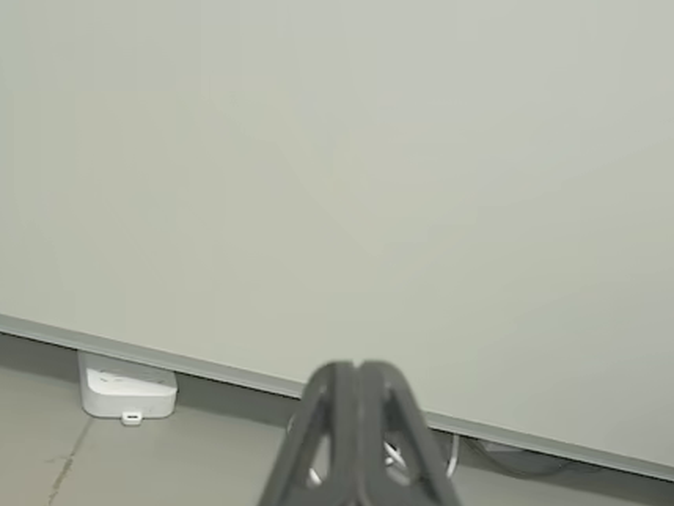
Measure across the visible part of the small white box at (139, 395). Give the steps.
Actual span ~ 9.5 cm
Edge pixels: (82, 383), (175, 403)
Apparent span = sqrt((175 - 82)**2 + (403 - 383)**2) = 95 px
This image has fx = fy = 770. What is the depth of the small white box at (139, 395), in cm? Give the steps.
Distance from the camera = focal length * actual span / apparent span = 770 * 9.5 / 95 = 77.0 cm
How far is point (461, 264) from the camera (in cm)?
72.7
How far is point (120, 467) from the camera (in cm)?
73.9
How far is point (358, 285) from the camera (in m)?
0.74
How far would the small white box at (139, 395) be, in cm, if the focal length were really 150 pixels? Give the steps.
Distance from the camera = focal length * actual span / apparent span = 150 * 9.5 / 95 = 15.0 cm
